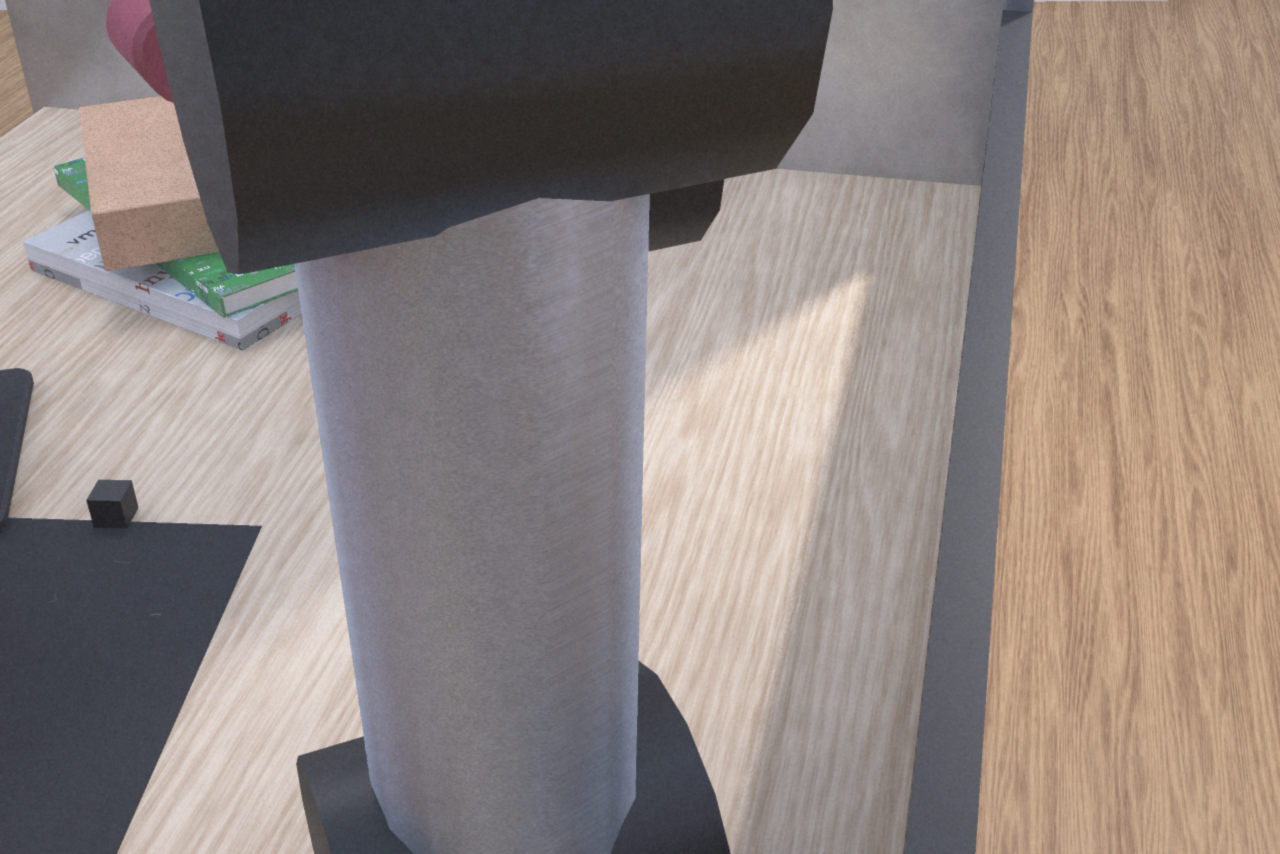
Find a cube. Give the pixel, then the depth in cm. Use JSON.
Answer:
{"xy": [112, 504], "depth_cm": 77.9}

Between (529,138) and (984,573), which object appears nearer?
(529,138)

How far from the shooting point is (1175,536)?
6.473 ft

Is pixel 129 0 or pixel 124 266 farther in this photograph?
pixel 124 266

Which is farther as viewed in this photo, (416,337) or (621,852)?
(621,852)

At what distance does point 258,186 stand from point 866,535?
0.554 meters

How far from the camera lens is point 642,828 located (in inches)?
17.71

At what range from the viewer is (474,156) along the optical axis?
27.4 centimetres

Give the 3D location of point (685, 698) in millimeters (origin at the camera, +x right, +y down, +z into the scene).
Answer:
(20, 121, 681)

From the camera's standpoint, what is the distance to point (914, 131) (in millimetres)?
1096

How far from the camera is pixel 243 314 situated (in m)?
0.924

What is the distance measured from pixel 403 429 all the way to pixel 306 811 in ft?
0.721

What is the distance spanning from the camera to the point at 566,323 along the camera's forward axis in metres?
0.318

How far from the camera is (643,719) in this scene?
46.9cm

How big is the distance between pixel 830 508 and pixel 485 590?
0.458 metres

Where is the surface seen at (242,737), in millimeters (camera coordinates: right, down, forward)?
(-173, 135, 665)

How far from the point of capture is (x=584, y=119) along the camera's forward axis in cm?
27.7

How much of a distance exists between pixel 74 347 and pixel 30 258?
0.113m
